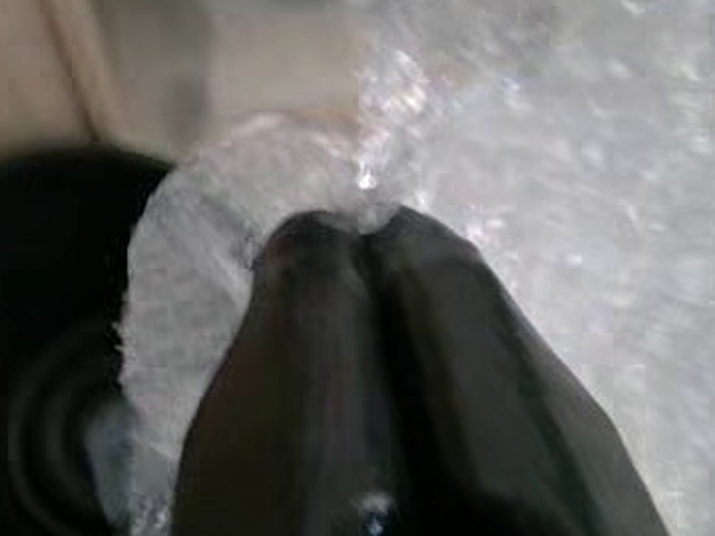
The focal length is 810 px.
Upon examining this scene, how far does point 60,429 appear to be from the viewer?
719 millimetres

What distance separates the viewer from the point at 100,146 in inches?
20.43

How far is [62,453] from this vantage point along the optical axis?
2.331 ft

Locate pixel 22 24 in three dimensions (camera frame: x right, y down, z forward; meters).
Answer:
(-0.193, -0.140, 0.439)

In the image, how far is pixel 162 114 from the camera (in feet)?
2.69

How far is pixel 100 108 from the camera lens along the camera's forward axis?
1.775 ft

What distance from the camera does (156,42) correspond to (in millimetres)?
842

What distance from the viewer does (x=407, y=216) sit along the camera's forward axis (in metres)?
0.09

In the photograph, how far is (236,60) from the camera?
845 mm

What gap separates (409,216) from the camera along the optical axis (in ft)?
0.30
